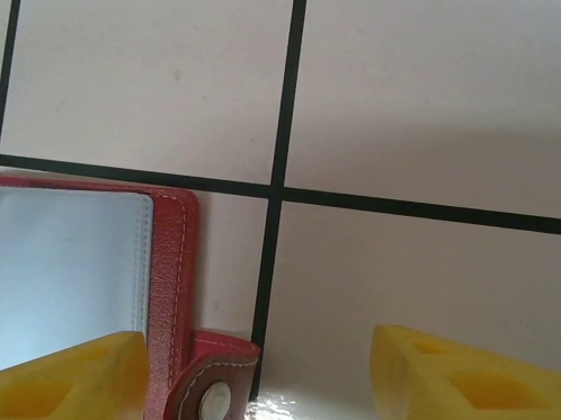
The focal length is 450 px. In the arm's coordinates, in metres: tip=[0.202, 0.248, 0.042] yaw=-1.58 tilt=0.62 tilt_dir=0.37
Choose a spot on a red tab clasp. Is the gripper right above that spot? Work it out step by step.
Red tab clasp: at (213, 401)
Going straight down, the gripper lands at: (286, 323)
Offset right in the picture ≈ -0.016 m
Offset up in the picture ≈ -0.016 m
Picture right, in the arm's axes = (cos(yaw), sin(yaw)) = (cos(-1.58), sin(-1.58)) = (-0.009, -1.000)
Picture up, in the arm's axes = (-sin(yaw), cos(yaw)) = (1.000, -0.009)
Move = offset right × picture right + offset up × picture up = -0.016 × (-0.009, -1.000) + (-0.016) × (1.000, -0.009) = (-0.016, 0.016) m
Target = tip + move = (0.202, 0.248) + (-0.016, 0.016) = (0.186, 0.264) m
Length of the move = √((-0.016)² + 0.016²) = 0.023 m
Lined up (within 0.02 m)? 0.023 ≥ 0.02, so no
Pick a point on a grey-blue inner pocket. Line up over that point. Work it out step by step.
Grey-blue inner pocket: at (55, 274)
Going straight down, the gripper lands at: (286, 323)
Offset right in the picture ≈ -0.072 m
Offset up in the picture ≈ 0.014 m
Picture right, in the arm's axes = (cos(yaw), sin(yaw)) = (cos(-1.58), sin(-1.58)) = (-0.009, -1.000)
Picture up, in the arm's axes = (-sin(yaw), cos(yaw)) = (1.000, -0.009)
Move = offset right × picture right + offset up × picture up = -0.072 × (-0.009, -1.000) + 0.014 × (1.000, -0.009) = (0.015, 0.072) m
Target = tip + move = (0.202, 0.248) + (0.015, 0.072) = (0.217, 0.320) m
Length of the move = √(0.015² + 0.072²) = 0.074 m
Already lined up (within 0.02 m)? 0.074 ≥ 0.02, so no
